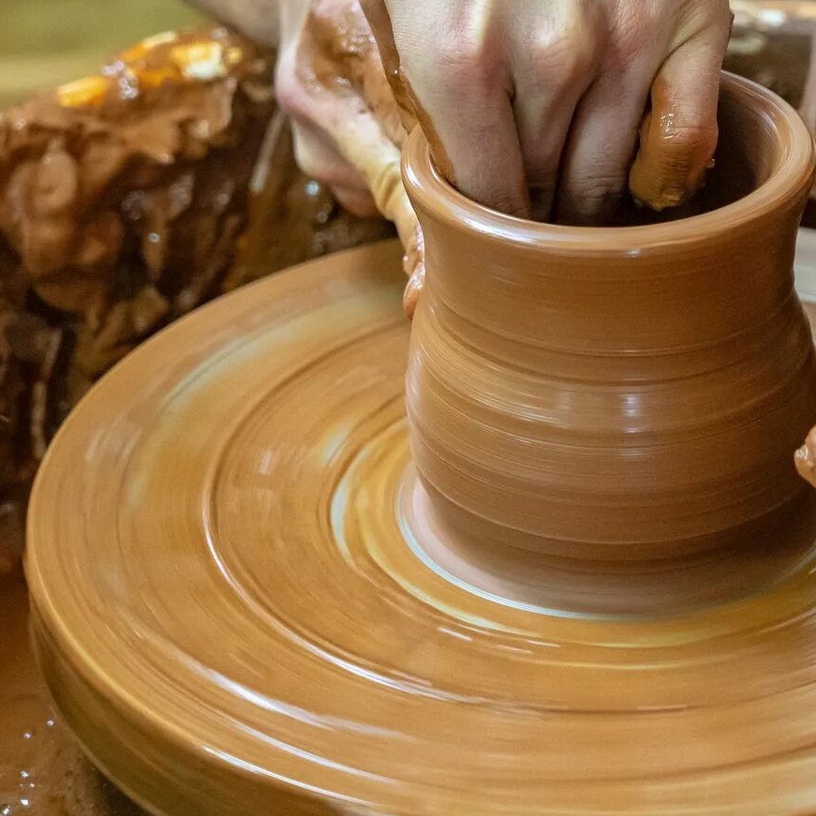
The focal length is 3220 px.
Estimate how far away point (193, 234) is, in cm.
115.2
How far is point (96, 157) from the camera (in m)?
1.111
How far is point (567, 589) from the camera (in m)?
0.897
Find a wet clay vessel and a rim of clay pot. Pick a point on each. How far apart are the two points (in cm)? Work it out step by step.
Wet clay vessel: at (620, 370), depth ~ 86.9 cm
Rim of clay pot: at (633, 236), depth ~ 84.8 cm
Difference in the image plane ~ 3.7 cm
Depth difference = 86.9 - 84.8 = 2.1 cm
Total distance = sqrt(difference in the image plane**2 + depth difference**2) = sqrt(3.7**2 + 2.1**2) = 4.3 cm
